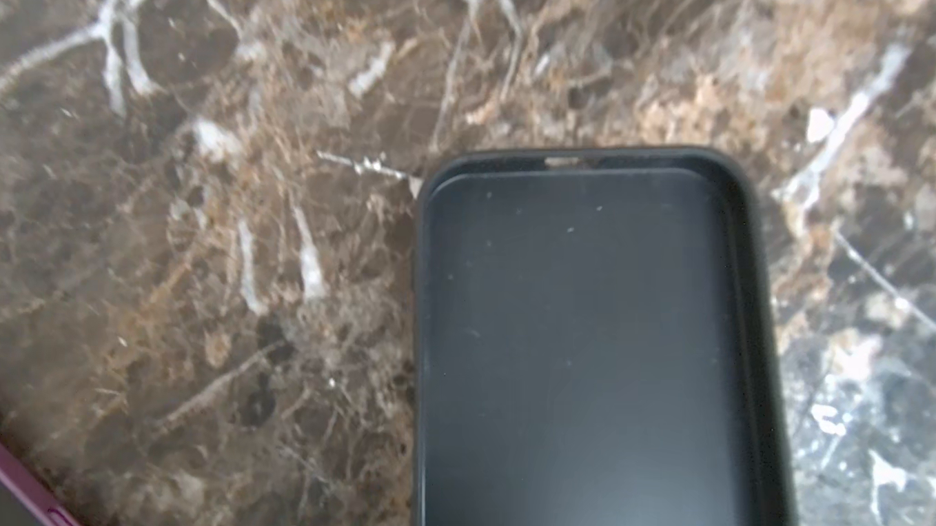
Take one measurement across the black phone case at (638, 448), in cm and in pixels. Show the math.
Actual size ≈ 8.2 cm
Opposite edges: (415, 471), (784, 434)
Size in the image = √((784 − 415)² + (471 − 434)²) = 371 px
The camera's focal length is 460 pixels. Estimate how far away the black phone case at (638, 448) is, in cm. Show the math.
Distance = focal length × actual size / size in the image = 460 × 8.2 / 371 = 10.2 cm
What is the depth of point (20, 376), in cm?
13.2
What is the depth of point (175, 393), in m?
0.125
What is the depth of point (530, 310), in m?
0.110
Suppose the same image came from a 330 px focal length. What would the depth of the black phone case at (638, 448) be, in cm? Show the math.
Distance = focal length × actual size / size in the image = 330 × 8.2 / 371 = 7.3 cm
